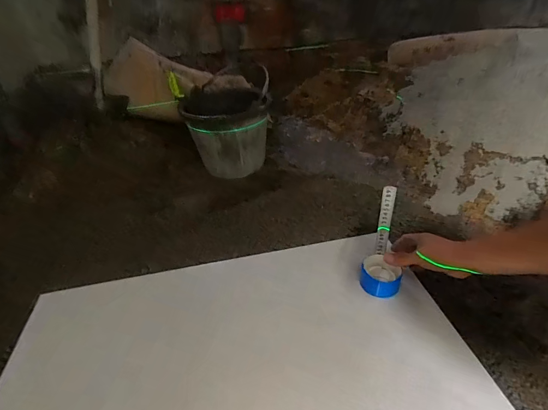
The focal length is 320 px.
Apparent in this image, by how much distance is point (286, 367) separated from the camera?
508 mm

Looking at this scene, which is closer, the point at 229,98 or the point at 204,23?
the point at 229,98

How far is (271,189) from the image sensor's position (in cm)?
107.7

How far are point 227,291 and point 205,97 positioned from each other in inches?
30.67

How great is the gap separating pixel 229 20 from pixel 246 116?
1.072m

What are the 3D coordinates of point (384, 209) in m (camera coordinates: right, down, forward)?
(0.201, 0.008, 0.579)

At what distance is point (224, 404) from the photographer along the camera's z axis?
0.468 meters

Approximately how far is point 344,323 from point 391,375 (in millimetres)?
106

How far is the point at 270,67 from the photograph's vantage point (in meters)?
2.060

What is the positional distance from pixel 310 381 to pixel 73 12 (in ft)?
6.410

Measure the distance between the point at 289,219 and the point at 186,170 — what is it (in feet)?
1.736

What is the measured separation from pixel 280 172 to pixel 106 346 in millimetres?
757

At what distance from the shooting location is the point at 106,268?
2.292 ft

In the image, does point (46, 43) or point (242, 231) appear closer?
point (242, 231)

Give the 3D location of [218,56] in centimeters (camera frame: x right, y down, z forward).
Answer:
(-32.9, -87.1, 187.0)

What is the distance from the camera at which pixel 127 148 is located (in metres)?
1.068

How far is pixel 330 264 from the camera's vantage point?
26.11 inches

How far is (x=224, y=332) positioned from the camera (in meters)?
0.553

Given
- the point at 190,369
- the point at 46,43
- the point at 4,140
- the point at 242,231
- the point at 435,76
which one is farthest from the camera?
the point at 46,43

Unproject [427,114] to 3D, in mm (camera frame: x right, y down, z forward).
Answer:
(498, -296, 1035)

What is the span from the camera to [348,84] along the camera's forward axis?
1.512 meters

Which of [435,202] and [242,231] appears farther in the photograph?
[435,202]

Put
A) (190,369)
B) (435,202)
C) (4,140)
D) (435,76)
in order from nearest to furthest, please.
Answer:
(190,369) < (435,202) < (435,76) < (4,140)
